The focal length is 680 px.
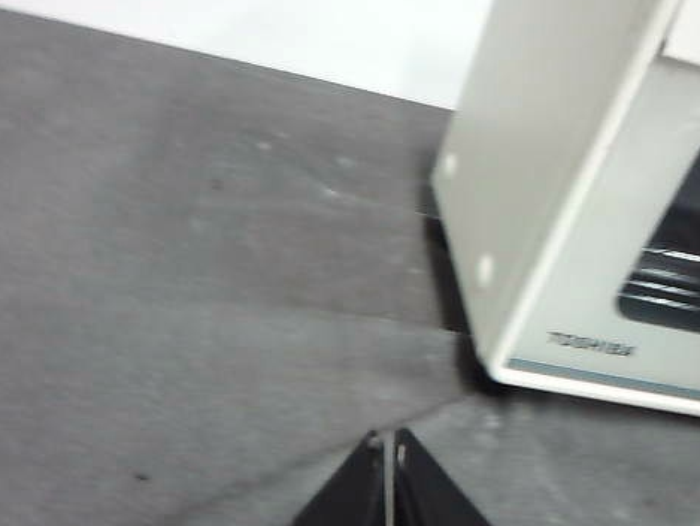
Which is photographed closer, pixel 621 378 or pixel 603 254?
pixel 603 254

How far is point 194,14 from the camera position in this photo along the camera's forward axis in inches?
25.93

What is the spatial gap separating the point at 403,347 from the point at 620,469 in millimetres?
119

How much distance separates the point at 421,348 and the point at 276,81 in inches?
15.32

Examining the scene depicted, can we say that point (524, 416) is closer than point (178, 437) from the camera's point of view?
No

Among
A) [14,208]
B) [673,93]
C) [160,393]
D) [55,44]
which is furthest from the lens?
[55,44]

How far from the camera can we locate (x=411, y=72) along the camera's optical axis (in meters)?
0.701

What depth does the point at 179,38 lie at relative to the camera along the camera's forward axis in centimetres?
67.0

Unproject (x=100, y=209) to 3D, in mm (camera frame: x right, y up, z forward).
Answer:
(-140, 30, 394)

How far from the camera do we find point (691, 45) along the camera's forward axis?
0.222 meters

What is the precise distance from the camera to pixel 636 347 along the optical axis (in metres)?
0.294

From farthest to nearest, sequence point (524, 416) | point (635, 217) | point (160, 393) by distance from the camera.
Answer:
1. point (524, 416)
2. point (160, 393)
3. point (635, 217)

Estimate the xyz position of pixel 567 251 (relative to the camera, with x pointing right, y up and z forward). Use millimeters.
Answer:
(86, 4, 263)

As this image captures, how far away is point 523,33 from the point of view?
1.084 ft

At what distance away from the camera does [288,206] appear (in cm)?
45.0

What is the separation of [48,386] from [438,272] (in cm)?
23.2

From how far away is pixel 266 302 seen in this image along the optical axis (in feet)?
1.165

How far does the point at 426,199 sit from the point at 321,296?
0.171 meters

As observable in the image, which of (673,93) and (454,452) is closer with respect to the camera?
(673,93)

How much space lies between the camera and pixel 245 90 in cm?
61.6

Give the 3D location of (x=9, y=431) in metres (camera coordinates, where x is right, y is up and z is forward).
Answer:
(-0.123, -0.061, 0.253)

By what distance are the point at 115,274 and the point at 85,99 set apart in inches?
8.79

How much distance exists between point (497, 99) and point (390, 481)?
0.260m
